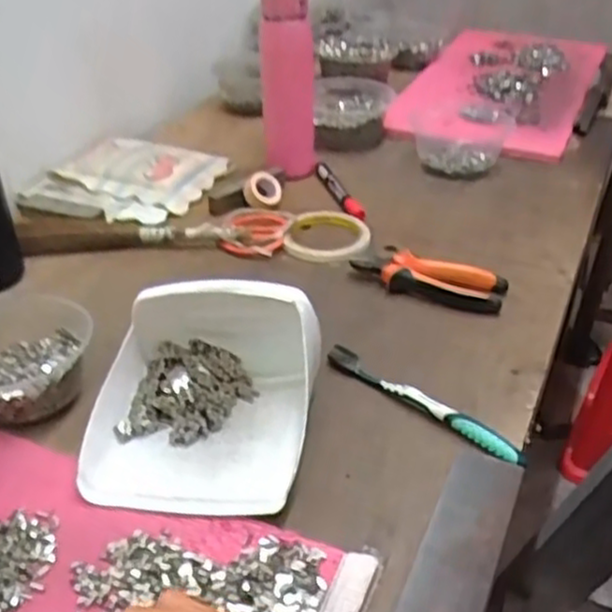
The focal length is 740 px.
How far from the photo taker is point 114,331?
65.8 centimetres

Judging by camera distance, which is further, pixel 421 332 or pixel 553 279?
pixel 553 279

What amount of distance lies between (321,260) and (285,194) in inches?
6.01

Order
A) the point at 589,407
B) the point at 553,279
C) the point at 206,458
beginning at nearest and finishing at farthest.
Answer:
the point at 206,458, the point at 553,279, the point at 589,407

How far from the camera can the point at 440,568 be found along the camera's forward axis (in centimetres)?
45.6

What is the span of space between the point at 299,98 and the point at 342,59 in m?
0.310

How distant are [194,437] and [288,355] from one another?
10.2 cm

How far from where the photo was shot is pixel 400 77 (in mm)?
1288

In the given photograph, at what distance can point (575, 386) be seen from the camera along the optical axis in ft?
5.089

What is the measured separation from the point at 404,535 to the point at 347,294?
0.284 meters

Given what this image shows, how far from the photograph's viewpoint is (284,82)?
0.896 m

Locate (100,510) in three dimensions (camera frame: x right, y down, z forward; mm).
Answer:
(-134, 134, 486)

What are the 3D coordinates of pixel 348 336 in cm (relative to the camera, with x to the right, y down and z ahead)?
(3.6, 2.6, 63.0)

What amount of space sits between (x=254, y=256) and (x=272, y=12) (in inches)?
11.13

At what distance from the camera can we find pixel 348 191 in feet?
2.912

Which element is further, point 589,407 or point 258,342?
point 589,407

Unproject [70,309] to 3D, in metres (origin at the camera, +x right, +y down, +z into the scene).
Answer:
(-0.191, 0.003, 0.610)

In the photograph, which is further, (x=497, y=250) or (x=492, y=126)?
(x=492, y=126)

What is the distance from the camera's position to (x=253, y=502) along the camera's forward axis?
1.586ft

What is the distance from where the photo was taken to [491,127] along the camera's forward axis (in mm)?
1014

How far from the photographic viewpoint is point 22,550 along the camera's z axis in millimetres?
457

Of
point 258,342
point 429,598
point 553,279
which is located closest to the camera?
point 429,598

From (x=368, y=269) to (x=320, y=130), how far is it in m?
0.334
